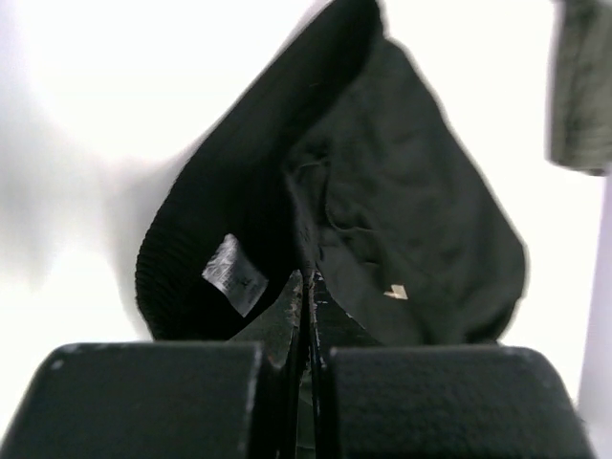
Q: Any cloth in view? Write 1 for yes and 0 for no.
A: 1
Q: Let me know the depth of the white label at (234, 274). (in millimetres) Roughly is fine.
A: 271mm
